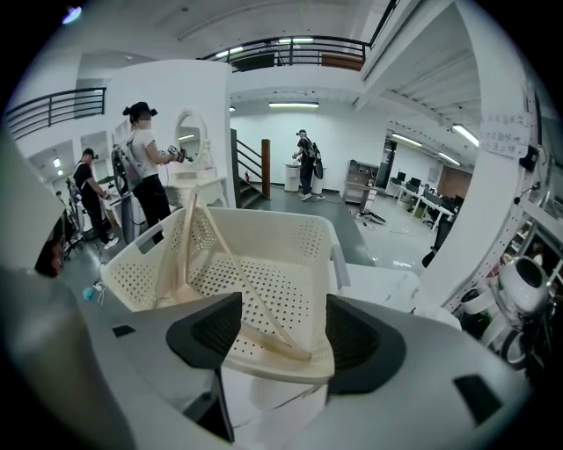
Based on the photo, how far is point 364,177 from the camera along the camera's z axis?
10.878ft

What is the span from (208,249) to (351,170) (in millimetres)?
4034

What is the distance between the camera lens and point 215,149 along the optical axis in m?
1.261

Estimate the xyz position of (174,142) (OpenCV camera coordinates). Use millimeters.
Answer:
(-1344, -1085, 1220)

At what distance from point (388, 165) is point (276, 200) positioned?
557.3cm

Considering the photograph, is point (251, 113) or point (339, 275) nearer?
point (339, 275)

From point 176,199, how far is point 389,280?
1712mm

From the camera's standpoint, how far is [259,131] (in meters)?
3.191

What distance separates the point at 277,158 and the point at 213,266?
12.699 ft

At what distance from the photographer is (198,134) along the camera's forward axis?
1.186 metres

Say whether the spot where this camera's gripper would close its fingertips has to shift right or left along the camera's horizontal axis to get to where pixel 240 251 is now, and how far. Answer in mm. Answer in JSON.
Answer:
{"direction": "left", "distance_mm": 103}

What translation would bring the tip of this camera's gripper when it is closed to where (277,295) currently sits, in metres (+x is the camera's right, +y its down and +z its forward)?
(-0.002, 0.086, 0.154)

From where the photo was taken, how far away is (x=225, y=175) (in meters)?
1.404

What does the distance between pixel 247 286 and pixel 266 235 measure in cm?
12.2

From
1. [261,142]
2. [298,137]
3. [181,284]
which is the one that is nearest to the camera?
[181,284]

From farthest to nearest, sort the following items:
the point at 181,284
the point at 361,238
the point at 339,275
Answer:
the point at 361,238
the point at 181,284
the point at 339,275

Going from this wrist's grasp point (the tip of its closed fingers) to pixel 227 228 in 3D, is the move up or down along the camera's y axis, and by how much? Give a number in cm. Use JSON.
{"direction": "up", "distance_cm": 5.6}

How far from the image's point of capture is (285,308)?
239mm

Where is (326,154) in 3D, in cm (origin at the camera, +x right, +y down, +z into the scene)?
(123.1, -205.6, 325.6)

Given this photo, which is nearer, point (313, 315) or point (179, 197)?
point (313, 315)

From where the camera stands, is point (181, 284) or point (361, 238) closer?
point (181, 284)

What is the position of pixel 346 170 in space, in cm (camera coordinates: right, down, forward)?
(181.9, -167.6, 336.6)

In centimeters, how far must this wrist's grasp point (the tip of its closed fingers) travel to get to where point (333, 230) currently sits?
16.2

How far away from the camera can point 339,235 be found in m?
1.958

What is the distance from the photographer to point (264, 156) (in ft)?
8.190

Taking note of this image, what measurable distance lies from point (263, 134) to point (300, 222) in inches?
157.27

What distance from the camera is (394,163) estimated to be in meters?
4.391
